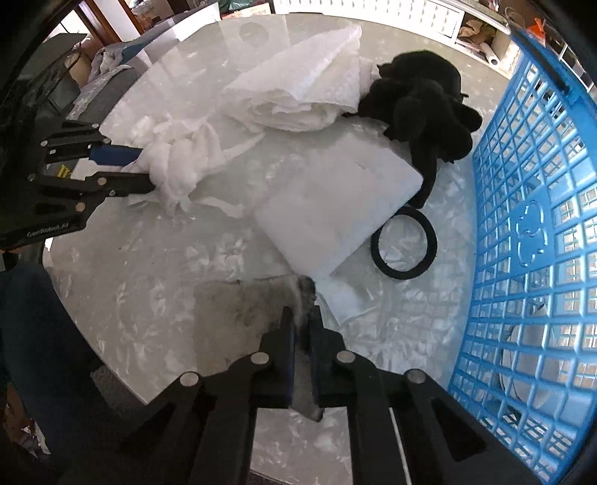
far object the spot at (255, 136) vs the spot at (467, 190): The spot at (255, 136).
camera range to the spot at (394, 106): 12.8 centimeters.
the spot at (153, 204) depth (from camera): 15.4 centimeters.
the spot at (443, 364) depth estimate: 10.7 centimeters.
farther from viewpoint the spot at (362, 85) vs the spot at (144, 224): The spot at (144, 224).
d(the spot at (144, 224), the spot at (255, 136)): 11.2 centimeters.
